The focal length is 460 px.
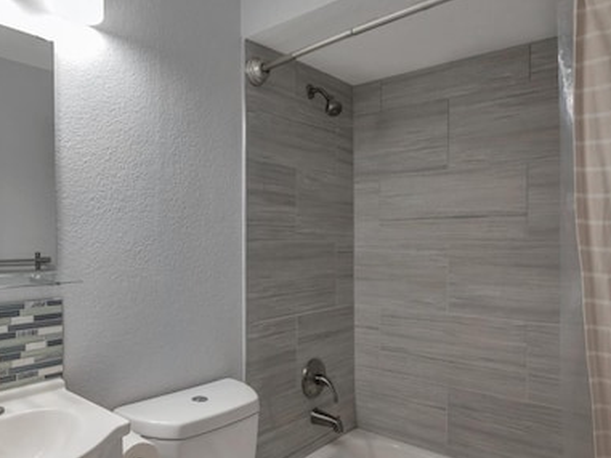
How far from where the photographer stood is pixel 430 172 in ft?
6.95

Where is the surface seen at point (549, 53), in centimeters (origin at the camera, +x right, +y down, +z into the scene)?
(89, -65, 188)

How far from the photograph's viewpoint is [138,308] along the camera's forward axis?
1374 millimetres

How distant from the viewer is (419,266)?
84.2 inches

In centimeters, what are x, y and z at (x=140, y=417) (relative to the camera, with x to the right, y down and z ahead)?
(-47, 53, 123)

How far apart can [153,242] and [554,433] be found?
164cm

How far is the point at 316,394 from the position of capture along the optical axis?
6.60 feet

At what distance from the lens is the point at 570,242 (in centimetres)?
125

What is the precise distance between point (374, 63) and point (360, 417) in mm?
1647

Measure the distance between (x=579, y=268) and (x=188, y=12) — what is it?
140 centimetres

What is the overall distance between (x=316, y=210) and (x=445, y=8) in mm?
893

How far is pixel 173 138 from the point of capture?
1.50 metres

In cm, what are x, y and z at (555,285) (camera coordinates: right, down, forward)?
(91, 22, 184)

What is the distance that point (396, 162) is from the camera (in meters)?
2.21

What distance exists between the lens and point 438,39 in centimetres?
182

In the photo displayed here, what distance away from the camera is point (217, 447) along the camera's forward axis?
1.31m

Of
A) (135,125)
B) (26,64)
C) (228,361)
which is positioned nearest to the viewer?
(26,64)

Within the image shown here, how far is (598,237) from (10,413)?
143cm

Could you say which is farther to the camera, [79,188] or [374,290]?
[374,290]

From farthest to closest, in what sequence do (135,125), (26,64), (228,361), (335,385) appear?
1. (335,385)
2. (228,361)
3. (135,125)
4. (26,64)

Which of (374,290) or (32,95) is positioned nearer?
(32,95)

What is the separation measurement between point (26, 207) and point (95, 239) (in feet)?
0.68

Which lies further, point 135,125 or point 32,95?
point 135,125
